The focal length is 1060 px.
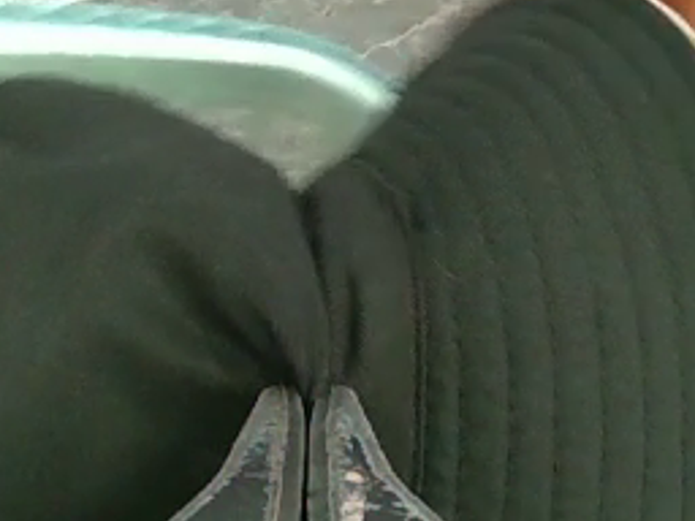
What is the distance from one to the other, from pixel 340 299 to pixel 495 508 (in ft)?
0.123

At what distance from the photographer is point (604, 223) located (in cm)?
16.2

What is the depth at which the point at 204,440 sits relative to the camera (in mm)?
147

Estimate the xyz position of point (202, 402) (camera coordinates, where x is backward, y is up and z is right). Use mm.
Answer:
(-147, -20, -20)

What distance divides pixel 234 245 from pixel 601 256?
5.5 cm

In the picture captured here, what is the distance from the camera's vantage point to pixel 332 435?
0.123 meters

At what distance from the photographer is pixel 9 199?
6.51 inches

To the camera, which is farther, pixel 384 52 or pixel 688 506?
pixel 384 52

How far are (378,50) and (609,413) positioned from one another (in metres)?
0.414

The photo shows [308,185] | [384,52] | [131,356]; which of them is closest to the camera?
[131,356]

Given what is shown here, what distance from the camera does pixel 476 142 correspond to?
169mm

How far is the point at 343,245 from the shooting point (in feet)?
0.526

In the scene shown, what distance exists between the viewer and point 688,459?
0.155 metres

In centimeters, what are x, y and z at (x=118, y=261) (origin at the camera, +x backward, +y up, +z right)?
(-15.2, 0.0, -3.3)

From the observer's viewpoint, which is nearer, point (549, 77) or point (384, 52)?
point (549, 77)

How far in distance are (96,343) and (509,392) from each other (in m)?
0.060

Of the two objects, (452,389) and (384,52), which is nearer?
(452,389)

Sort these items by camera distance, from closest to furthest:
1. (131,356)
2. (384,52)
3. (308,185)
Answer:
(131,356)
(308,185)
(384,52)

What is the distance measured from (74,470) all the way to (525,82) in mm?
93

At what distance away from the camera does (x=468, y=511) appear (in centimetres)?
15.3

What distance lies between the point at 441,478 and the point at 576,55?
73mm

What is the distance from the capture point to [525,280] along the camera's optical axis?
15.9 centimetres

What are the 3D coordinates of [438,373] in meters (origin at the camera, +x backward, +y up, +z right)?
(-0.155, -0.017, 0.013)
